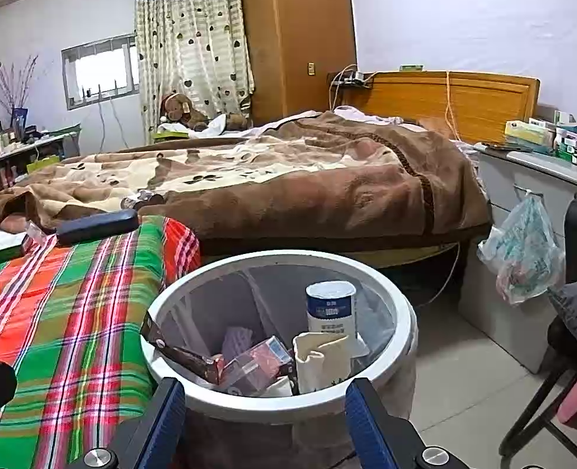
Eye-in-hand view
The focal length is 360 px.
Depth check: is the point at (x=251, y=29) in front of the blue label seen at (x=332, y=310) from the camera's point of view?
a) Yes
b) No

b

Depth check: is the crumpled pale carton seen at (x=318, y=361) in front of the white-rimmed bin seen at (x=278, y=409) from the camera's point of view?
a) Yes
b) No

b

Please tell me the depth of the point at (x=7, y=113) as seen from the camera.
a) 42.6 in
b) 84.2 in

b

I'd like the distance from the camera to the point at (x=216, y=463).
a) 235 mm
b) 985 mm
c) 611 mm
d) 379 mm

a

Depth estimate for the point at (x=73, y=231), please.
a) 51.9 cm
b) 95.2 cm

a

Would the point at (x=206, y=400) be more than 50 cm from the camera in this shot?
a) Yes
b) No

b

